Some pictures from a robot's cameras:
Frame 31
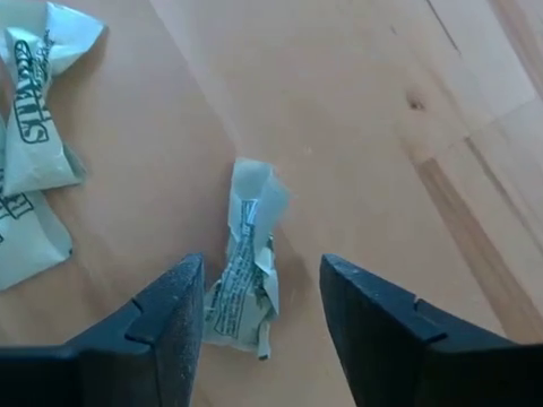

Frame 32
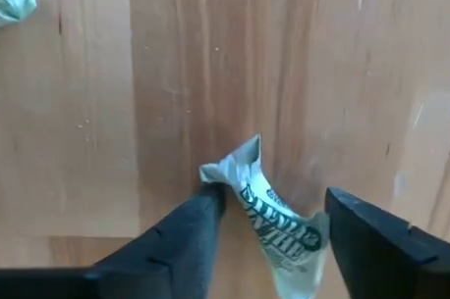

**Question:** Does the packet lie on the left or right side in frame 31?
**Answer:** Left.

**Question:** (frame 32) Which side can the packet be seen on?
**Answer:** Right.

